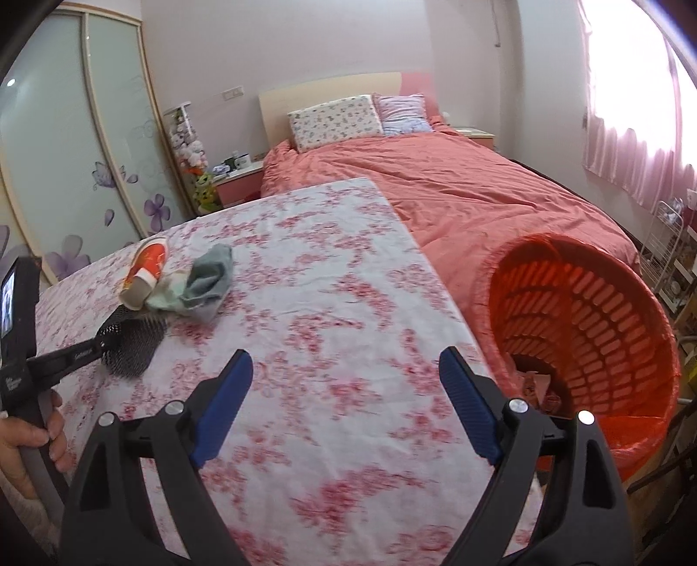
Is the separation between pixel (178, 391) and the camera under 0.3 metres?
yes
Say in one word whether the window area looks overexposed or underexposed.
Overexposed
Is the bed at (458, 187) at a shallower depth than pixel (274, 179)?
yes
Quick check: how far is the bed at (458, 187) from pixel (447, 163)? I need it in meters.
0.349 metres
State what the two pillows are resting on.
The two pillows are resting on the bed, near the headboard.
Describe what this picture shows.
A gripper with dark blue pads is held over a table with a red-and-white floral cloth in a bedroom, with a bed, a red basket and a few items on the table in view.
